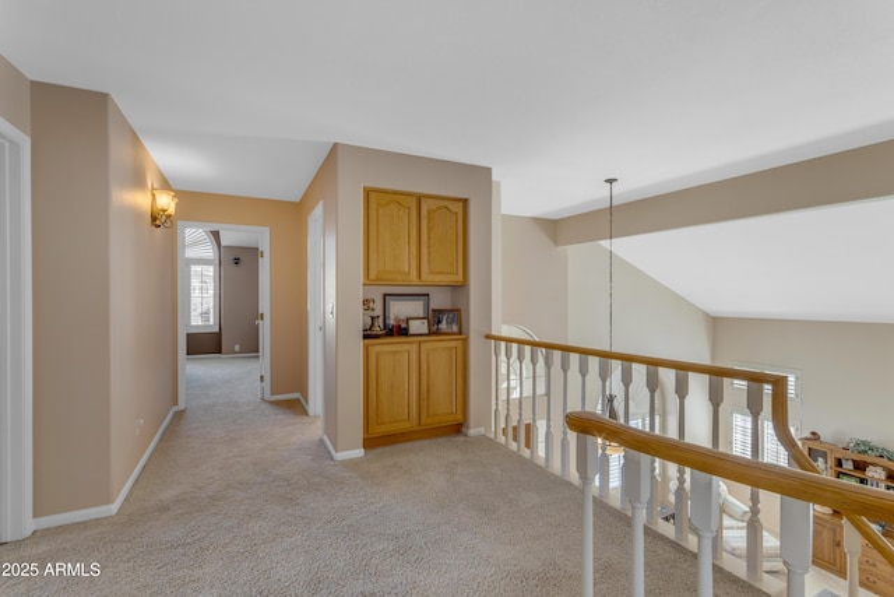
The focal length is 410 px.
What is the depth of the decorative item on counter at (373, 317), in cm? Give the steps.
Endpoints: (372, 297), (373, 337)
Real span ~ 33.2 cm
Span in the image = sqrt((373 - 372)**2 + (337 - 297)**2) = 40 px
Depth = focal length * real span / span in the image = 410 * 33.2 / 40 = 340.3 cm
